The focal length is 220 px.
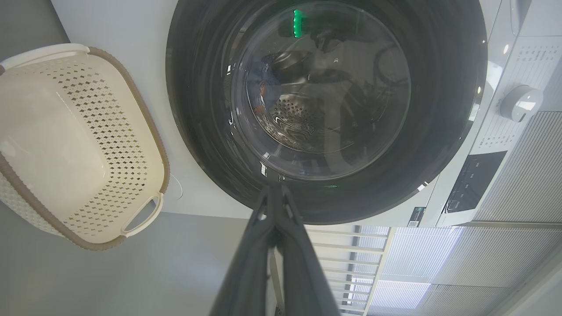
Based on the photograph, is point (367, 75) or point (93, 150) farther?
point (93, 150)

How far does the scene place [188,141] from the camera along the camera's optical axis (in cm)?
37.6

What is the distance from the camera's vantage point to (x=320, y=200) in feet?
1.324

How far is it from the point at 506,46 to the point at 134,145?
24.82 inches

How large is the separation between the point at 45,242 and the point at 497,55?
0.739 m

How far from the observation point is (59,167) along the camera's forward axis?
1.196ft

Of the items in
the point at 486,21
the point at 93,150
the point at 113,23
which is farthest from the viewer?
the point at 93,150

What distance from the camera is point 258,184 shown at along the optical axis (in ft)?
1.346

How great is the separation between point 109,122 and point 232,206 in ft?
1.003

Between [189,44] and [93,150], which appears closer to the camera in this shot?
[189,44]

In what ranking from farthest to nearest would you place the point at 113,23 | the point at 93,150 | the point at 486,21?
the point at 93,150 > the point at 113,23 > the point at 486,21

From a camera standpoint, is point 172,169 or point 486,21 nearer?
point 486,21

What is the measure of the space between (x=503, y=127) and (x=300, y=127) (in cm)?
32.6

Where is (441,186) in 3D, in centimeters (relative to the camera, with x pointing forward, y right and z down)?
(39.8, 30.3, 5.9)

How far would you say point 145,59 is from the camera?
34.9 cm

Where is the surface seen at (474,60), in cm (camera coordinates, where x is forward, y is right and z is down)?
(24.2, 22.9, -11.2)

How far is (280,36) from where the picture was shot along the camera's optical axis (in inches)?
12.68

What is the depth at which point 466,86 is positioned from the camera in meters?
0.261

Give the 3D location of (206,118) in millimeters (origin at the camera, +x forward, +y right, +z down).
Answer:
(351, -123, -59)

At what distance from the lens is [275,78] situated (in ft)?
1.186

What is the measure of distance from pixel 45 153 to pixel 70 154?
41 millimetres

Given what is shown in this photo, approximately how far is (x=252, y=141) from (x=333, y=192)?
6.97 inches

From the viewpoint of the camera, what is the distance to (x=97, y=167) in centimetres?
43.3
